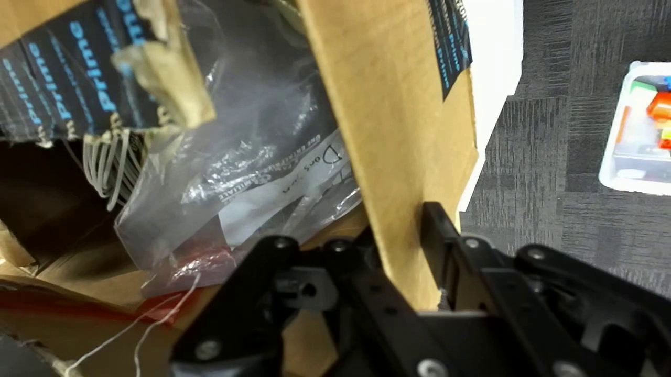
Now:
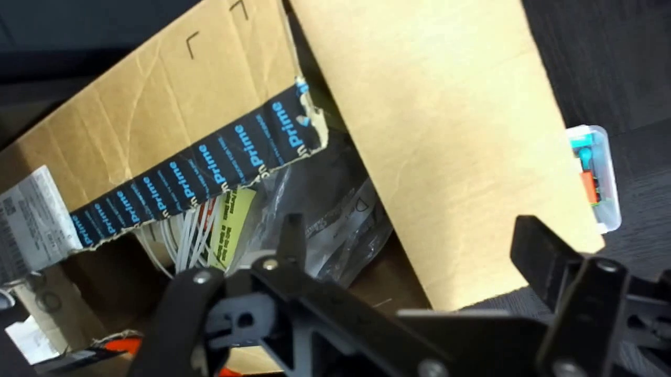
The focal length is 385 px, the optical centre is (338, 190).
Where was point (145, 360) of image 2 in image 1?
on the gripper
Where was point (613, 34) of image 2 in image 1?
out of view
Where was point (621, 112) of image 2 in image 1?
out of view
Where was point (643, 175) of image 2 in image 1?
out of view
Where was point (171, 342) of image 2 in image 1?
on the gripper
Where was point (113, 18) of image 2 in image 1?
out of view
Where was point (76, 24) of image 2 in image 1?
out of view
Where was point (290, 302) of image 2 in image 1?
on the gripper
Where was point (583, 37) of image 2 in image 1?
out of view
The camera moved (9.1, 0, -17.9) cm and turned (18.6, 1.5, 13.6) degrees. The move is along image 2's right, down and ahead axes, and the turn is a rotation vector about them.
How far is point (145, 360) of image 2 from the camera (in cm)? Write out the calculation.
In image 1: it moves with the camera, so can't triangulate
Estimated depth ≈ 7.9 cm
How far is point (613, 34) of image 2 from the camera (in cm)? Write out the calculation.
In image 1: out of view, so can't triangulate
Estimated depth ≈ 111.2 cm
